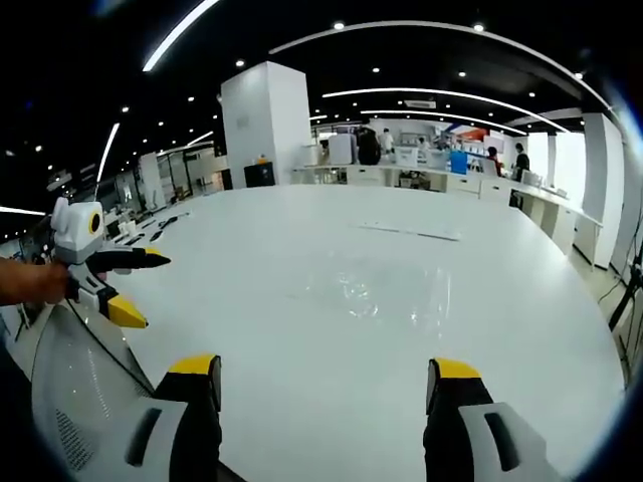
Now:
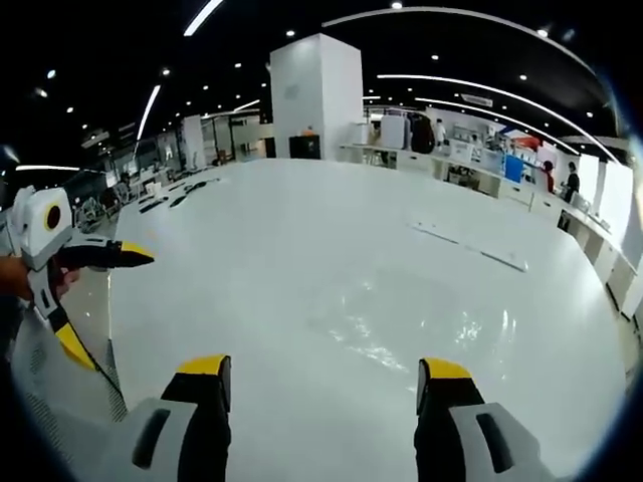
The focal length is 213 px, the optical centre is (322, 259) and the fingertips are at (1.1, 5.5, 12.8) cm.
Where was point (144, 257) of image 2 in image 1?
[163, 258]
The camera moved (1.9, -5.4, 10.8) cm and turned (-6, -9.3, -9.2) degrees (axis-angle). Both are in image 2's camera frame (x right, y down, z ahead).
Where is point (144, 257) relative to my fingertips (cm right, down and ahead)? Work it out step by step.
Match in image 1: (163, 258)
Lens distortion: too large to triangulate
Depth by eye ≈ 20.1 cm
Right of the camera ≈ -22.7 cm
Down from the camera ≈ -0.2 cm
Offset = (right, down, depth) − fingertips = (-22.7, -0.2, 20.1) − (1.1, 5.5, 12.8) = (-23.8, -5.7, 7.3) cm
Would closing now pinch that exact spot? no
